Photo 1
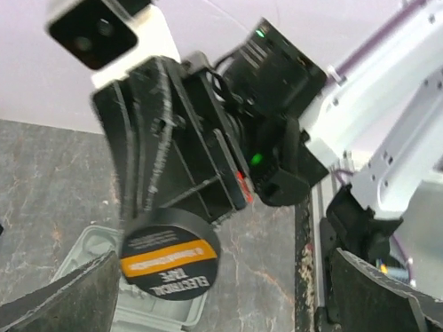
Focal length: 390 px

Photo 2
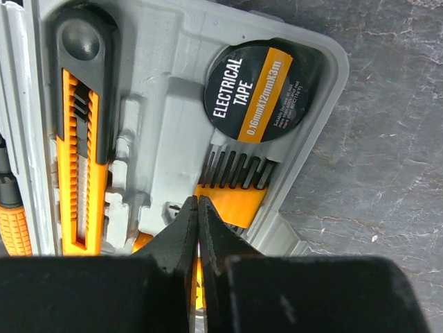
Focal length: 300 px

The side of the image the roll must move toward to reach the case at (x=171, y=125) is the left.
